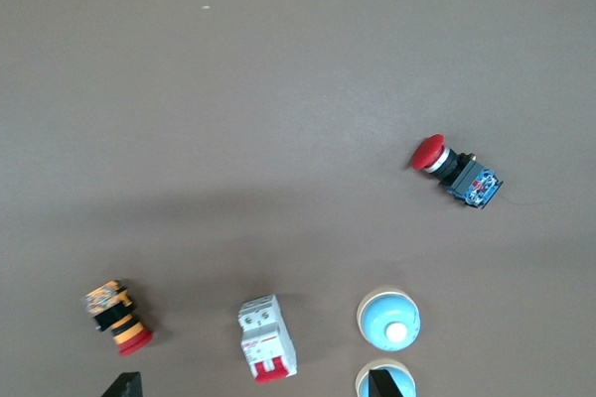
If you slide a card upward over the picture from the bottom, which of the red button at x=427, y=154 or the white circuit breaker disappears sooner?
The white circuit breaker.
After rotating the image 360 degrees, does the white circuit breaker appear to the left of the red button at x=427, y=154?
Yes.
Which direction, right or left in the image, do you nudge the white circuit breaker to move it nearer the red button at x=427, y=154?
Right.
